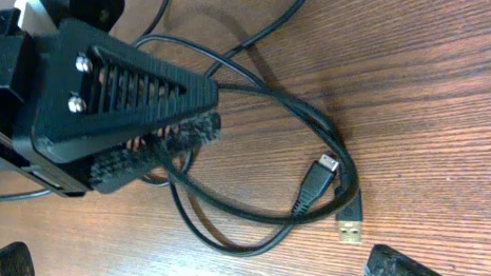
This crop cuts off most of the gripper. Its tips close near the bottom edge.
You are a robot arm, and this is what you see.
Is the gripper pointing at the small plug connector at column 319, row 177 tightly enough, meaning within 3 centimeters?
No.
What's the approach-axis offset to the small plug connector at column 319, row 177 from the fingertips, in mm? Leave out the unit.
116
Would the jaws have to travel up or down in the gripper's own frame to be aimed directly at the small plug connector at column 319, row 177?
down
